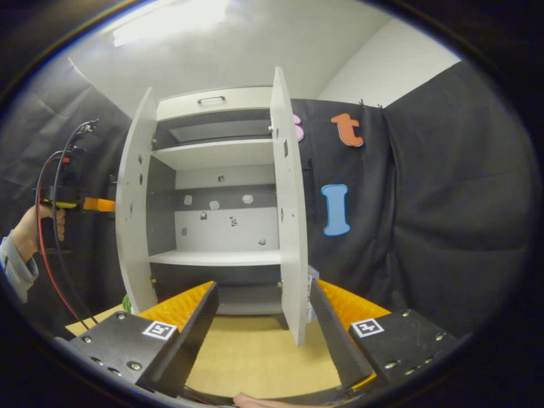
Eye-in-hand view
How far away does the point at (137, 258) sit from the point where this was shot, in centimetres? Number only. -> 42.9
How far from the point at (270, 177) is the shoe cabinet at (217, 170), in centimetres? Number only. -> 26.7
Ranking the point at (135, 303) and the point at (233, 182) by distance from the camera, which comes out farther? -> point at (233, 182)
